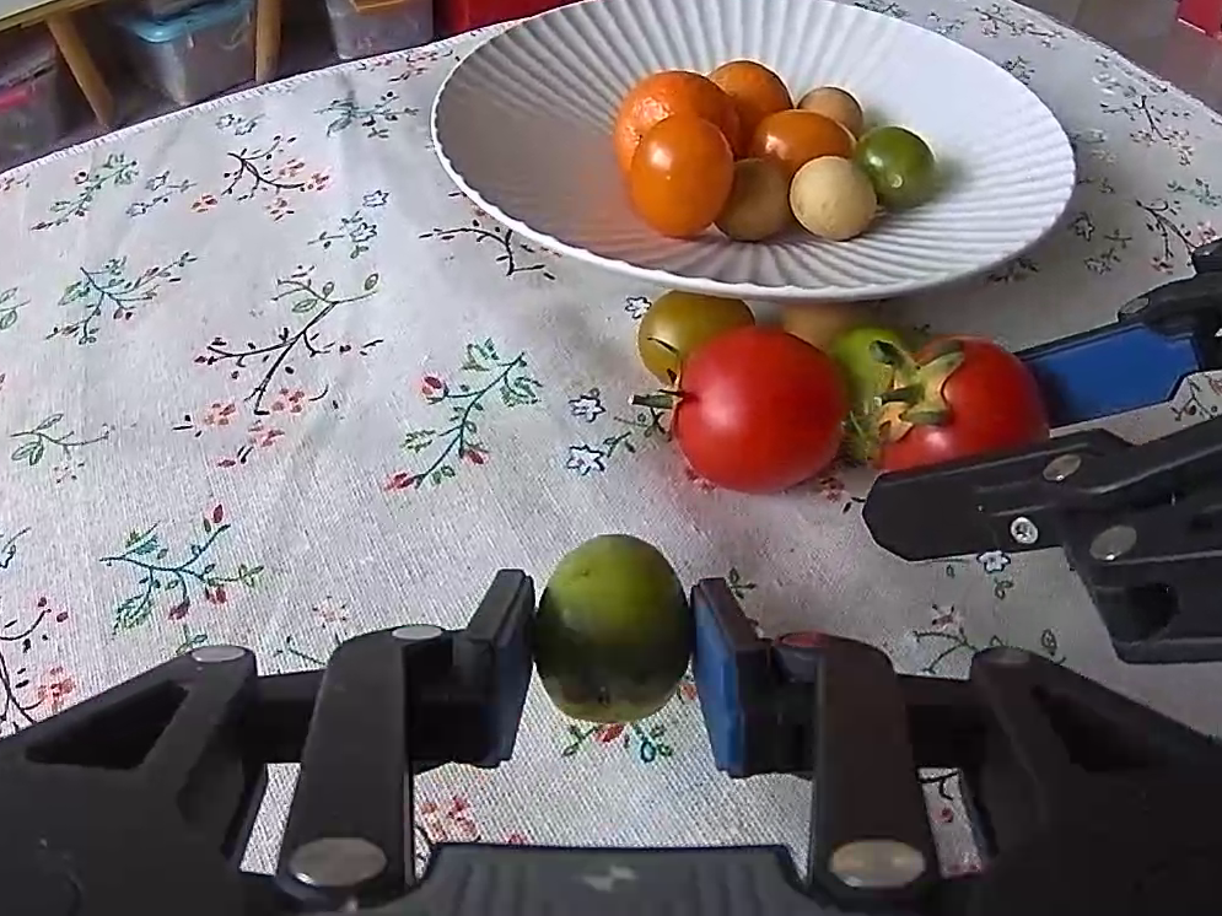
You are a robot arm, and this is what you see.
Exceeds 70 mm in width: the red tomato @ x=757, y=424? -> nope
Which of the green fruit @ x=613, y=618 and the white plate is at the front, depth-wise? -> the green fruit
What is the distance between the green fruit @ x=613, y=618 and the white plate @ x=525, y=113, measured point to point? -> 214 mm
